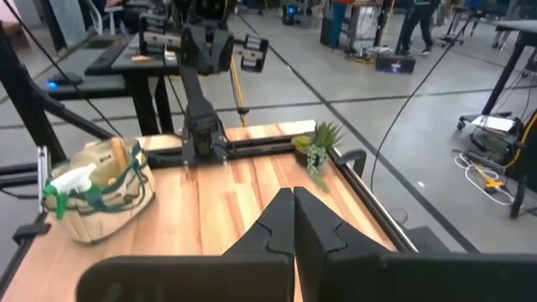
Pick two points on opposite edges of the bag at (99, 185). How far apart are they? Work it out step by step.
True size ≈ 17.8 cm
Edge pixels: (77, 153), (126, 223)
Size in pixels = √((126 − 77)² + (223 − 153)²) = 85 px
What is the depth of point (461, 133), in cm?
268.3
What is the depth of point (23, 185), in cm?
68.8
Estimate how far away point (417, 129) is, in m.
2.73
